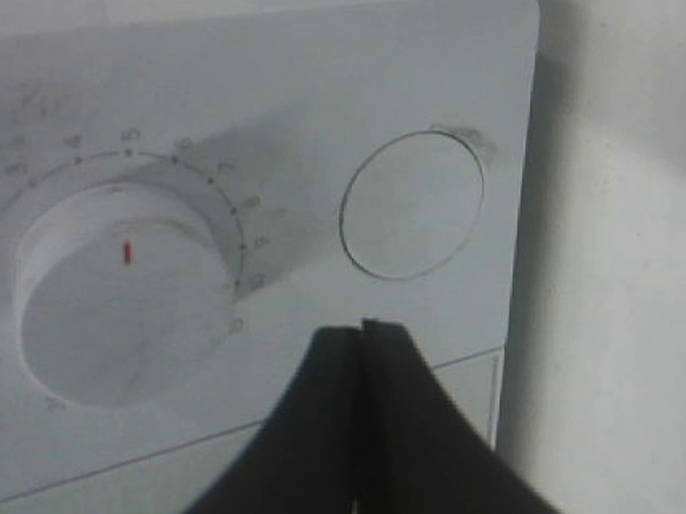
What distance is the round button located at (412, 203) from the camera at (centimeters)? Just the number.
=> 17.4
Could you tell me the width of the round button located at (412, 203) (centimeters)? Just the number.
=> 3.5
